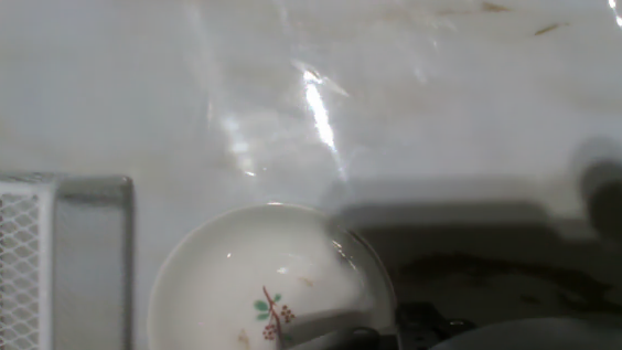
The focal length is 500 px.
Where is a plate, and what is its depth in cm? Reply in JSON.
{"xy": [271, 277], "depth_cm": 20.7}
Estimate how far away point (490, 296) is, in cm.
22.3
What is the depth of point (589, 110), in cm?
21.8
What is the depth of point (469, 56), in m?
0.217
